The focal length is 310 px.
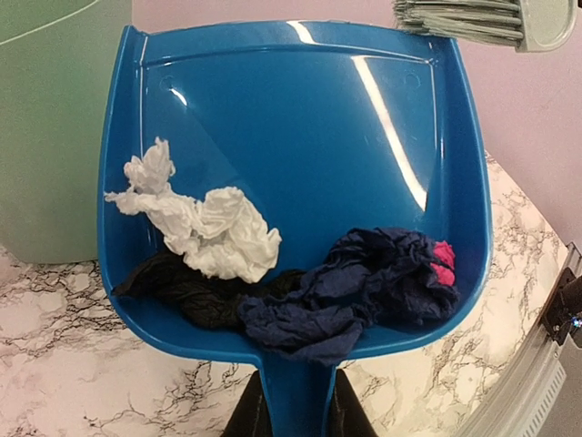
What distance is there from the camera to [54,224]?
214 mm

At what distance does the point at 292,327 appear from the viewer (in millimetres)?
75

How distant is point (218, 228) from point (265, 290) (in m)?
0.02

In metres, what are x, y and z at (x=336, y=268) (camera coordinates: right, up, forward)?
(0.011, -0.012, 0.086)

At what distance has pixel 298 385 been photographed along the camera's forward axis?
0.08m

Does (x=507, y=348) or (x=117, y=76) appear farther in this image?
(x=507, y=348)

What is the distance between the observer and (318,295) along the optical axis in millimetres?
81

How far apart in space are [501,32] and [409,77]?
5.8cm

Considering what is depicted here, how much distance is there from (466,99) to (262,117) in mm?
70

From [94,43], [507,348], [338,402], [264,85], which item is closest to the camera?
[338,402]

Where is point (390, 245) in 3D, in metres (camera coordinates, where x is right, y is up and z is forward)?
(0.026, -0.006, 0.083)

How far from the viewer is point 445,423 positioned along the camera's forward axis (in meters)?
0.27

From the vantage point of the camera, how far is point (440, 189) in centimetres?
9.6

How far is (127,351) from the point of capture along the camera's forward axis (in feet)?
0.84

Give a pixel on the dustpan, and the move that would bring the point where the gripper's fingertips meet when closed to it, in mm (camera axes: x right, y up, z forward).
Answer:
(291, 118), offset (-3, 88, 5)

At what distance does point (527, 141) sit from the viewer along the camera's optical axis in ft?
1.81

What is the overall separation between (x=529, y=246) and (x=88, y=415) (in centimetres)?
71.7

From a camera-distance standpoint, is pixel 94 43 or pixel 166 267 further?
pixel 94 43
